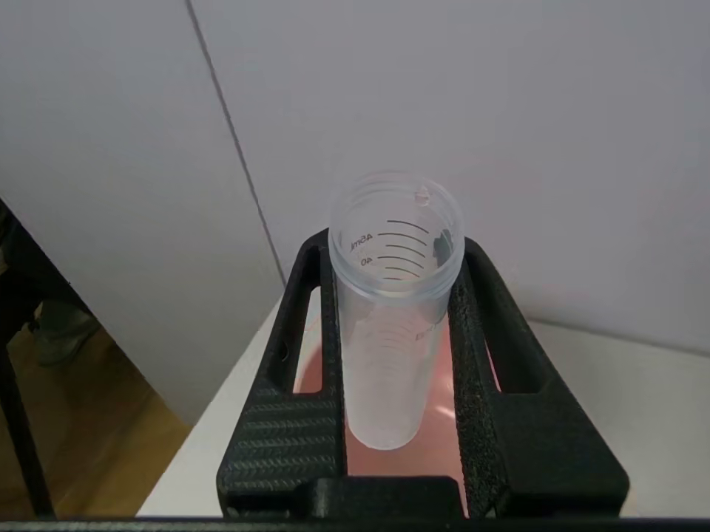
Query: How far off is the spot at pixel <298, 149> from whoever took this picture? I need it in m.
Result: Approximately 0.366 meters
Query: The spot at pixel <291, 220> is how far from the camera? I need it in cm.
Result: Approximately 42.9 centimeters
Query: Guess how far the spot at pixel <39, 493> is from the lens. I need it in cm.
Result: Approximately 100.9 centimeters
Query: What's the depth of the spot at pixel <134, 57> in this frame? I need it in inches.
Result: Approximately 13.9 inches
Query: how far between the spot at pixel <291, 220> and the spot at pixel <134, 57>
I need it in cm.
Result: Approximately 17.6 centimeters
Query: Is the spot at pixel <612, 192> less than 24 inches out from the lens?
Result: Yes
